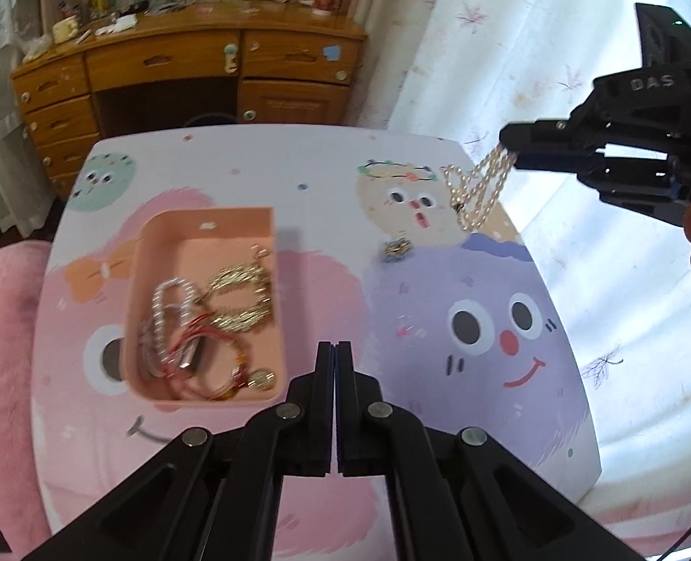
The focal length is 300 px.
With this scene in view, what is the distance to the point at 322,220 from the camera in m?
0.353

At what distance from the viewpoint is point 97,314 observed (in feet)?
0.751

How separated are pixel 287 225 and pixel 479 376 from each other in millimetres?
274

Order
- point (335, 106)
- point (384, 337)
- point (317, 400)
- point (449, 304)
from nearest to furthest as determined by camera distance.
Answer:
point (317, 400) < point (384, 337) < point (449, 304) < point (335, 106)

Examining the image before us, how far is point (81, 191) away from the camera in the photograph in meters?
0.285

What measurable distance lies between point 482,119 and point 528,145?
0.438 metres

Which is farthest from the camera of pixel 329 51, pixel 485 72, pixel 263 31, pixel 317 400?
pixel 329 51

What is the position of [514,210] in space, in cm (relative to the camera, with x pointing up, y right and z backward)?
(11.6, 28.9, -45.2)

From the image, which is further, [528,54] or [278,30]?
[278,30]

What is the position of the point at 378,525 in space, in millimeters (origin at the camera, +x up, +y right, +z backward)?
(-220, 31, -204)

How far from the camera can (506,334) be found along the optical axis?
0.337m

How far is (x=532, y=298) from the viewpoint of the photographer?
1.242 ft

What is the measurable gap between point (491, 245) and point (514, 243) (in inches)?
2.26

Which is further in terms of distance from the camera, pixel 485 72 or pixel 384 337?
pixel 485 72

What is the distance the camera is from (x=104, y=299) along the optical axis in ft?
0.783

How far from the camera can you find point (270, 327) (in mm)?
271

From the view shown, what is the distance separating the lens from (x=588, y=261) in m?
0.321

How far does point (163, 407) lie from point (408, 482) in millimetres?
245

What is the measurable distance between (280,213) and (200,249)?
0.103 m

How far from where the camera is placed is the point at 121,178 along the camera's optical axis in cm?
31.2

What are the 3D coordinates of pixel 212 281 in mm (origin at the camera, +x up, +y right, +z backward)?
(-2, -131, -279)

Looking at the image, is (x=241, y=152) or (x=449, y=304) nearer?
(x=449, y=304)

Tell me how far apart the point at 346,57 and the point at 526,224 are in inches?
27.34
